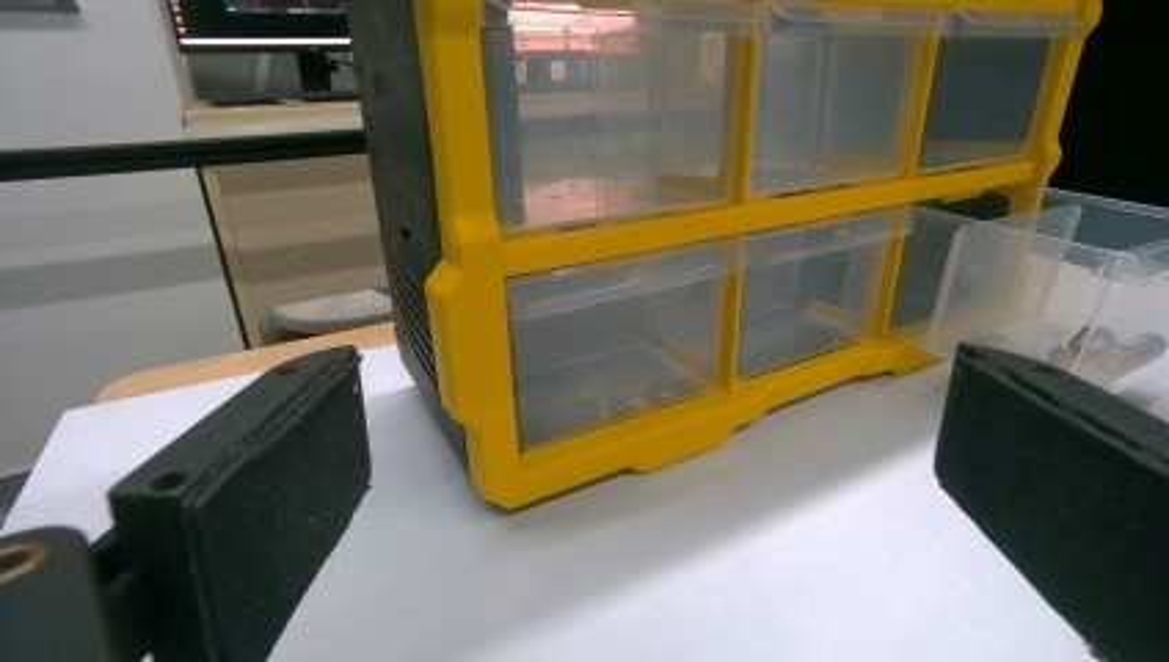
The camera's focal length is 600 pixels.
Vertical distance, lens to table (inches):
7.0
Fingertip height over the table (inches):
5.0
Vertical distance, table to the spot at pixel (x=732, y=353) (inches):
1.8
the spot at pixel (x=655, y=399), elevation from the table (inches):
1.2
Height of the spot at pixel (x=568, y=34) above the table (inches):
7.4
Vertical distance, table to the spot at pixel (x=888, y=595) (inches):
0.0
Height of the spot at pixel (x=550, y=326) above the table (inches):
3.1
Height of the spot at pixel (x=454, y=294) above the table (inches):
4.2
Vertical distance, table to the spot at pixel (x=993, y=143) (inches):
5.3
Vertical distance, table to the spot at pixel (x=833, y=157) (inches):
5.3
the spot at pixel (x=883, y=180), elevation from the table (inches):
4.8
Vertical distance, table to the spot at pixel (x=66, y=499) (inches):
0.0
